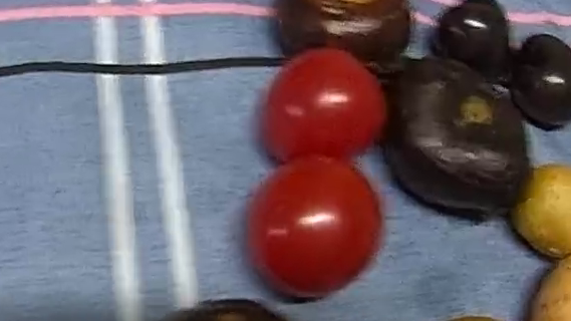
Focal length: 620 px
Q1. If the camera swivels sideways, in which direction, right or left, is the dark purple fruit near x=548, y=74 lost before it is ever centred?
A1. left

Q2. After rotating this photo by 180 degrees, is the dark tomato near x=313, y=229 to the left or right of the dark purple fruit near x=548, y=74?
A2. right

